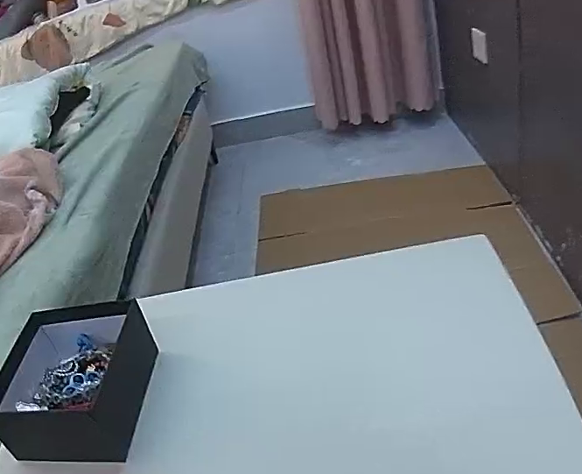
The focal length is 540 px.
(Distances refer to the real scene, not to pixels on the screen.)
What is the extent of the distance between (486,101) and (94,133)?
41.30 inches

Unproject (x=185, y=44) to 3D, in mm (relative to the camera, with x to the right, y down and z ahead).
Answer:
(-337, -649, 1681)

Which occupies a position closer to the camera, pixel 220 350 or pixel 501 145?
pixel 220 350

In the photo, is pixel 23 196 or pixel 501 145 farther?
pixel 501 145

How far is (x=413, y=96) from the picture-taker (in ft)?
6.004

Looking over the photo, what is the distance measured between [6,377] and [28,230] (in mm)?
378

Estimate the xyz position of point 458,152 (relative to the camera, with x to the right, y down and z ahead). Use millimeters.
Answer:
(527, -284, 1658)

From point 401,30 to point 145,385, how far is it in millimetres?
1602

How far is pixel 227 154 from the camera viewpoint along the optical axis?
1974 millimetres

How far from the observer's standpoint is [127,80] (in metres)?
1.391

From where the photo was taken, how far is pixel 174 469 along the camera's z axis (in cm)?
34.3

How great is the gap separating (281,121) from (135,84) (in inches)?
30.11

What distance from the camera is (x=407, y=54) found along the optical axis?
5.726 feet

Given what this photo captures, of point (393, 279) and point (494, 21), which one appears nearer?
point (393, 279)

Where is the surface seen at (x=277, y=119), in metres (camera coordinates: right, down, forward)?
(-0.047, -0.441, 1.981)

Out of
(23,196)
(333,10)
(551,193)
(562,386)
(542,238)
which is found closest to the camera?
(562,386)

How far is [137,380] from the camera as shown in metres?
0.401

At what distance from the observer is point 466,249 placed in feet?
1.585

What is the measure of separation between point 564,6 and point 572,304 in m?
0.604

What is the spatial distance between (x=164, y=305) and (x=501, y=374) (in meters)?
0.313

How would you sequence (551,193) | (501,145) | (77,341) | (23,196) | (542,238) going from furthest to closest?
1. (501,145)
2. (542,238)
3. (551,193)
4. (23,196)
5. (77,341)

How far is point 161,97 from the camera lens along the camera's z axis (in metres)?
1.242

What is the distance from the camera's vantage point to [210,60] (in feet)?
6.096
